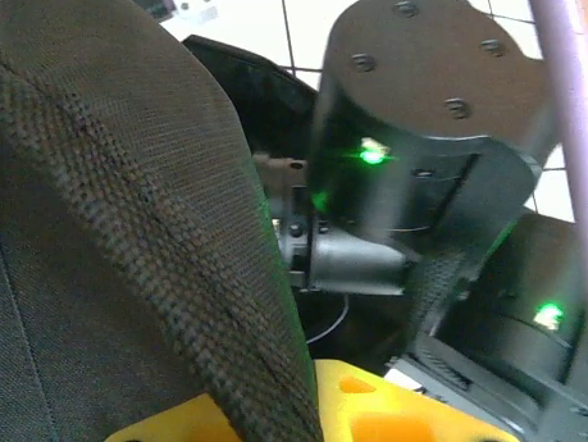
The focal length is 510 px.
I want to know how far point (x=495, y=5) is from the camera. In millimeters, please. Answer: 623 millimeters.
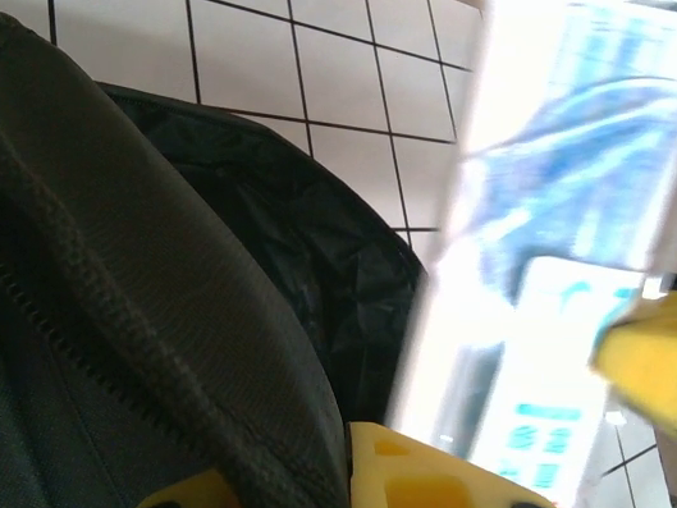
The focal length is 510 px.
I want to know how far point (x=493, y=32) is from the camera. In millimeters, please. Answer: 161 millimeters.
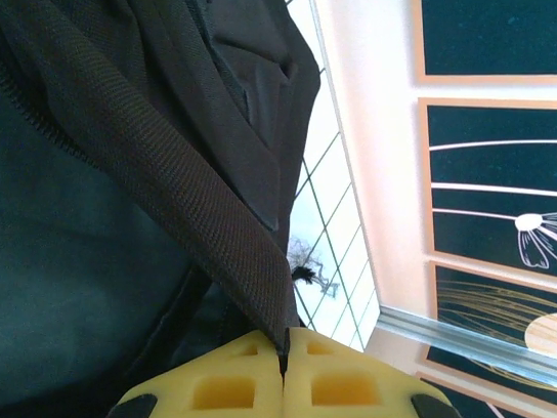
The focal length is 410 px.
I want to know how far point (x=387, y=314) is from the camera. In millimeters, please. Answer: 966 millimeters.
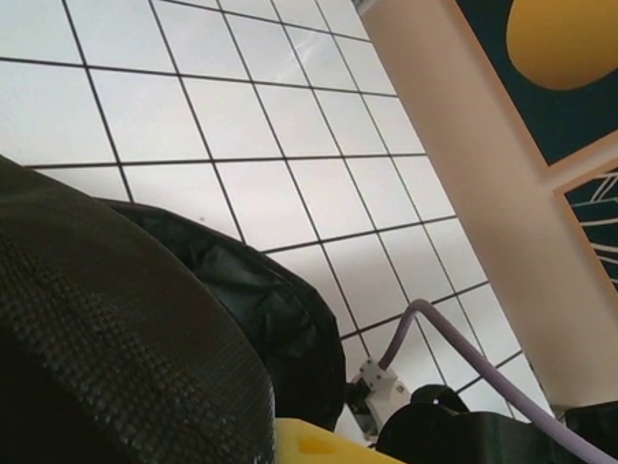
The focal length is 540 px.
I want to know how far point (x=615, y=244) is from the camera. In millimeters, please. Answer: 741 millimeters.
